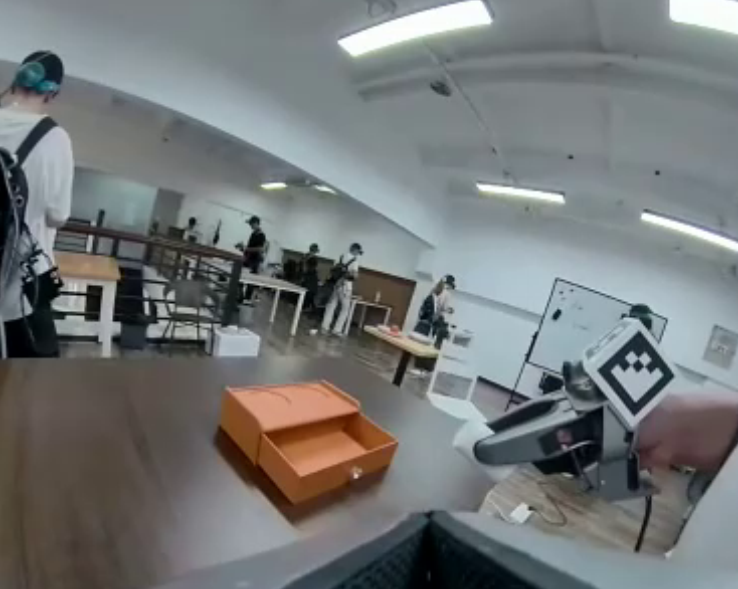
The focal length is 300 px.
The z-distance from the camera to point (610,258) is 386.5 centimetres.
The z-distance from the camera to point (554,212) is 444.0 centimetres.
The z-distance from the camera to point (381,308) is 563.5 centimetres.
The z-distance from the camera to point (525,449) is 23.1 centimetres.
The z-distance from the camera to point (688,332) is 291.7 centimetres.
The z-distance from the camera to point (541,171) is 392.5 centimetres.
